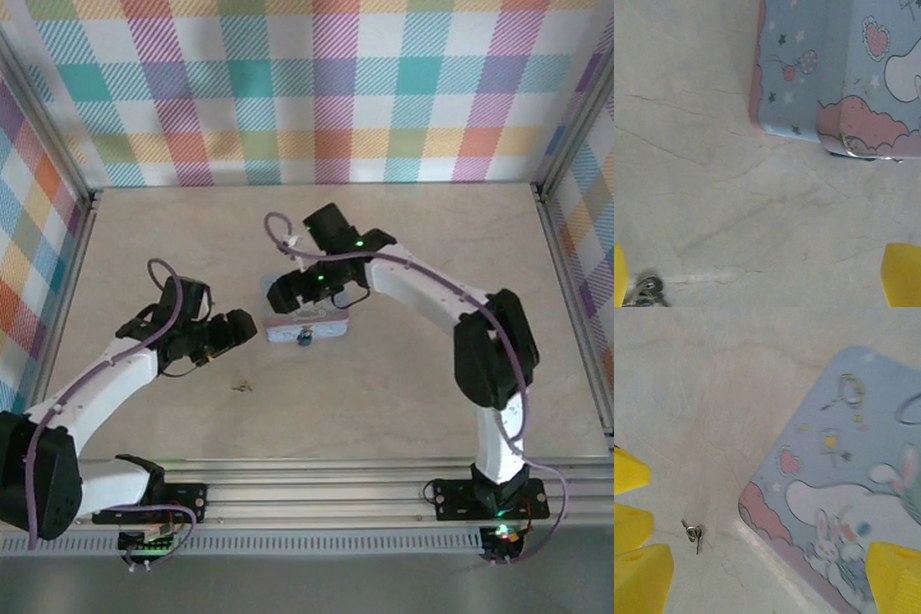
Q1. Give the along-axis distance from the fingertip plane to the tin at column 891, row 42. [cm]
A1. Around 7.9 cm.

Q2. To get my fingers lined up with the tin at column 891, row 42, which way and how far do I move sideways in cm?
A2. 6.1 cm right.

